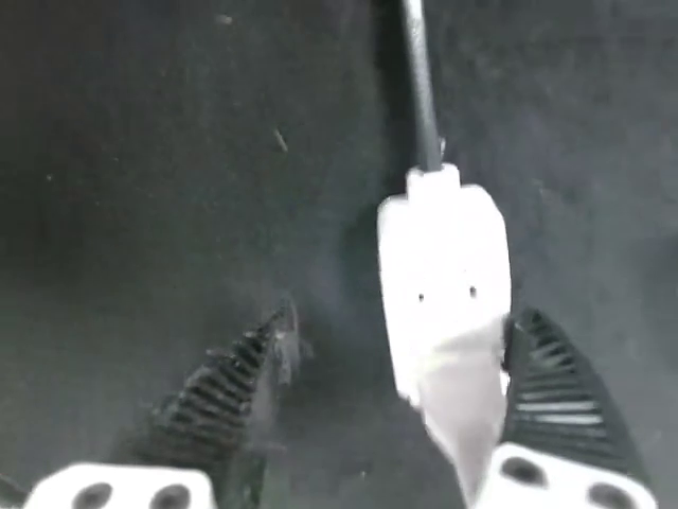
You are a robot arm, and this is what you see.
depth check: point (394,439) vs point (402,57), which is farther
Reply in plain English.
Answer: Between point (394,439) and point (402,57), the more distant from the lens is point (394,439).
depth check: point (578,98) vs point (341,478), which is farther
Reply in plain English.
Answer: Between point (578,98) and point (341,478), the more distant from the lens is point (341,478).
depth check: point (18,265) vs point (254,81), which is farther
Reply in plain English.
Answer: Between point (18,265) and point (254,81), the more distant from the lens is point (18,265).
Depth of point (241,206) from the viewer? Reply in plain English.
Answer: The camera sees point (241,206) at a depth of 0.125 m.
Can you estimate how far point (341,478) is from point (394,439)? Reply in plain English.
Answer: The real-world distance between point (394,439) and point (341,478) is approximately 0.027 m.
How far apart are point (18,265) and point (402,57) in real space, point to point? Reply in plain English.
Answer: A string stretched from point (18,265) to point (402,57) would measure 0.117 m.
